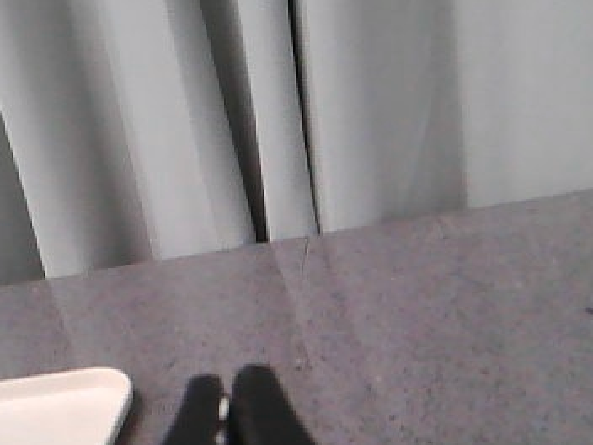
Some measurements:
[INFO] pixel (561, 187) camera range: 673 mm
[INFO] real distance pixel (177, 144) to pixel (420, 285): 229 mm
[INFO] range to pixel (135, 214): 711 mm
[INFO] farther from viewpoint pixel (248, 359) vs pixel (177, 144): Pixel (177, 144)
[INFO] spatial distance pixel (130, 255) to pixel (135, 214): 40 mm
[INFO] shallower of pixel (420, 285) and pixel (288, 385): Pixel (288, 385)
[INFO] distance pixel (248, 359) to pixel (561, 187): 314 mm
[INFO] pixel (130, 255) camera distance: 726 mm
